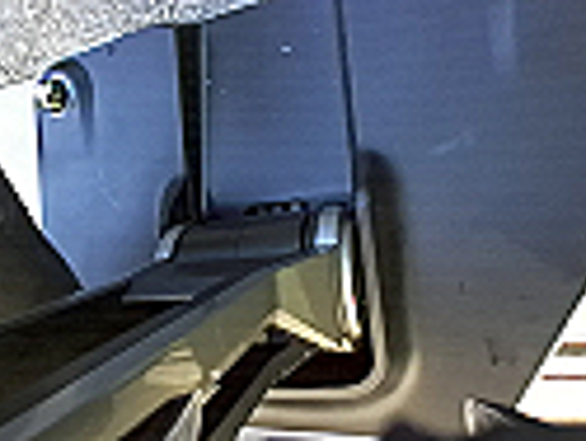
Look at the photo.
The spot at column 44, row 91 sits five hundred forty millimetres from the camera.
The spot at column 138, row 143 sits five hundred fifteen millimetres from the camera.
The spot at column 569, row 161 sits three hundred sixty-two millimetres from the camera.
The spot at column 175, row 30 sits five hundred eight millimetres from the camera.
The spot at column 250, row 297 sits two hundred twenty-nine millimetres from the camera.
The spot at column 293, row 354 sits two hundred ninety millimetres from the camera.
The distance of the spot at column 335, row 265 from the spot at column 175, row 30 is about three hundred sixty-four millimetres.
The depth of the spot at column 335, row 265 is three hundred twenty-seven millimetres.
